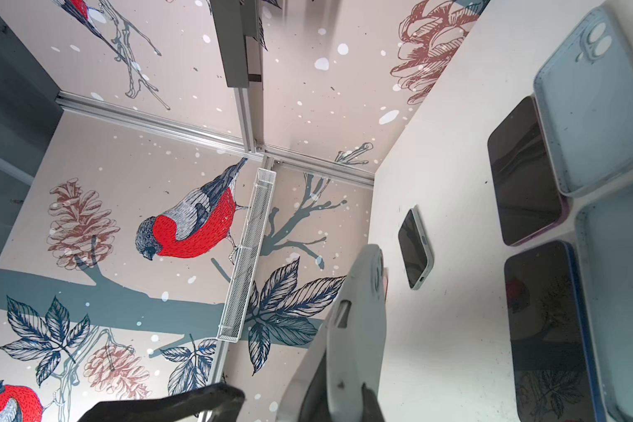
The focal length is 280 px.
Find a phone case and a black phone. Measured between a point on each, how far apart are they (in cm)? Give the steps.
Phone case: pixel (602, 119), depth ~ 23.2 cm
Black phone: pixel (530, 202), depth ~ 28.3 cm
Offset in the image plane ~ 6.3 cm
Depth offset = 28.3 - 23.2 = 5.1 cm
Distance = sqrt(offset in the image plane**2 + depth offset**2) = sqrt(6.3**2 + 5.1**2) = 8.1 cm
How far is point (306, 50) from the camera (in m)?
0.59
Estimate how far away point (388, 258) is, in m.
0.67
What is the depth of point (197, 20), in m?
0.56
